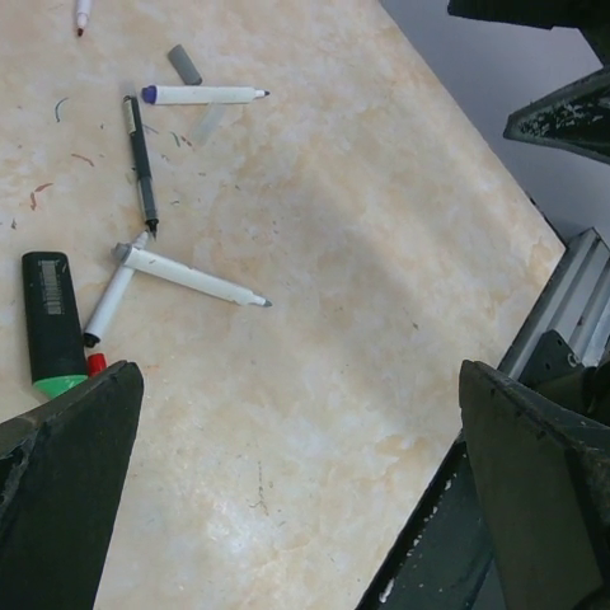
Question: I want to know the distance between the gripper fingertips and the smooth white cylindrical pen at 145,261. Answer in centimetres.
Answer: Approx. 20.4 centimetres

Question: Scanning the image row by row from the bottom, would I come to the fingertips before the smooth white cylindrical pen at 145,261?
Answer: Yes

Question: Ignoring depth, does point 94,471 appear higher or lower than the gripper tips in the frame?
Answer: Lower

